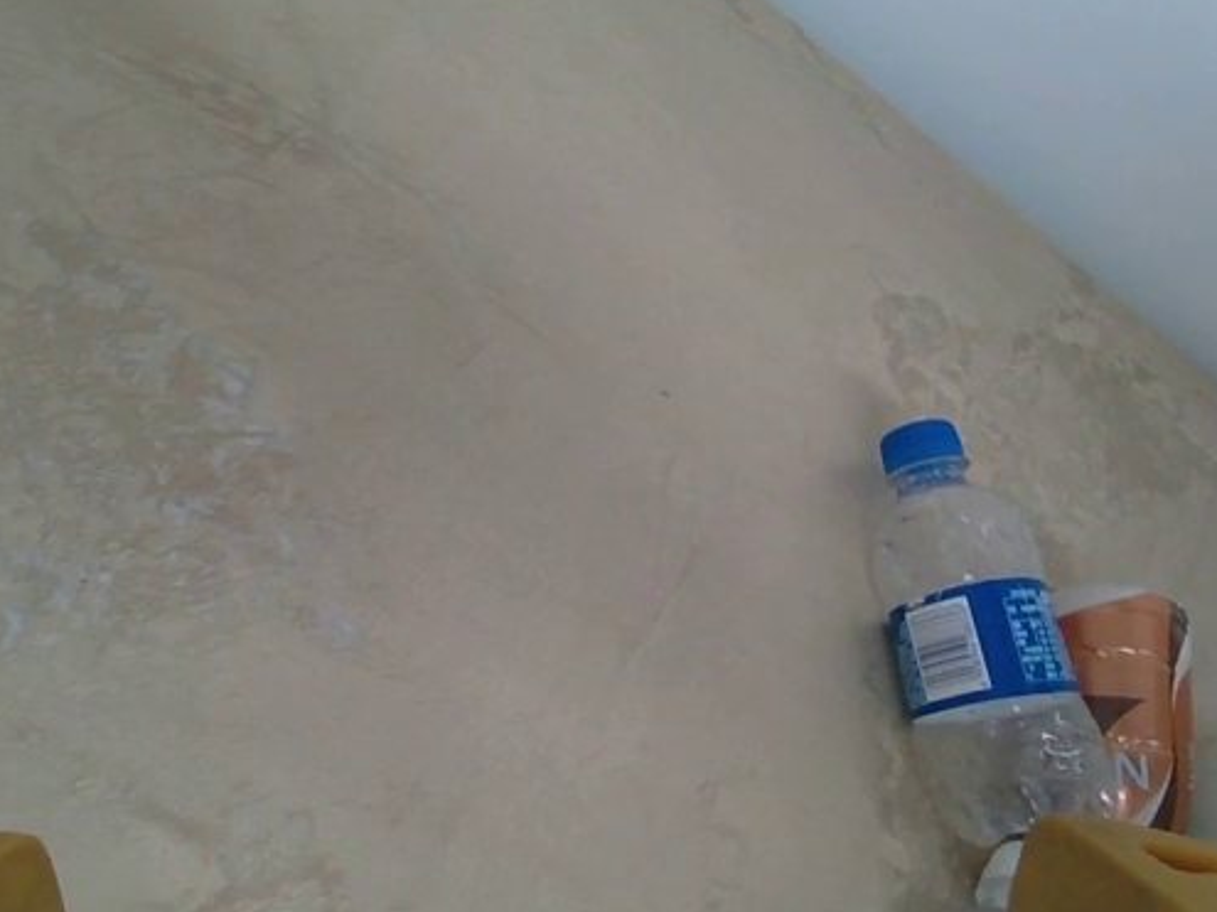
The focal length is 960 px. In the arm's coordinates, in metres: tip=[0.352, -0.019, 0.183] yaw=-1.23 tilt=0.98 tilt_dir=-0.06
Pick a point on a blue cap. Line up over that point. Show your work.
Blue cap: at (930, 438)
Going straight down, the gripper lands at: (172, 903)
Offset right in the image ≈ 0.252 m
Offset up in the image ≈ 0.173 m
Image right, in the arm's axes = (cos(yaw), sin(yaw)) = (cos(-1.23), sin(-1.23)) = (0.334, -0.942)
Image up, in the arm's axes = (-sin(yaw), cos(yaw)) = (0.942, 0.334)
Move = offset right × image right + offset up × image up = 0.252 × (0.334, -0.942) + 0.173 × (0.942, 0.334) = (0.247, -0.180) m
Goal = tip + move = (0.352, -0.019) + (0.247, -0.180) = (0.599, -0.199) m
Length of the move = √(0.247² + (-0.180)²) = 0.306 m
Lined up to begin with (within 0.02 m)? 0.306 ≥ 0.02, so no
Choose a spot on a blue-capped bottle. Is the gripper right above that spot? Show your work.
Blue-capped bottle: at (1011, 750)
Going straight down, the gripper lands at: (172, 903)
Offset right in the image ≈ 0.255 m
Offset up in the image ≈ 0.051 m
Image right, in the arm's axes = (cos(yaw), sin(yaw)) = (cos(-1.23), sin(-1.23)) = (0.334, -0.942)
Image up, in the arm's axes = (-sin(yaw), cos(yaw)) = (0.942, 0.334)
Move = offset right × image right + offset up × image up = 0.255 × (0.334, -0.942) + 0.051 × (0.942, 0.334) = (0.133, -0.223) m
Goal = tip + move = (0.352, -0.019) + (0.133, -0.223) = (0.485, -0.242) m
Length of the move = √(0.133² + (-0.223)²) = 0.260 m
Lined up (within 0.02 m)? 0.260 ≥ 0.02, so no
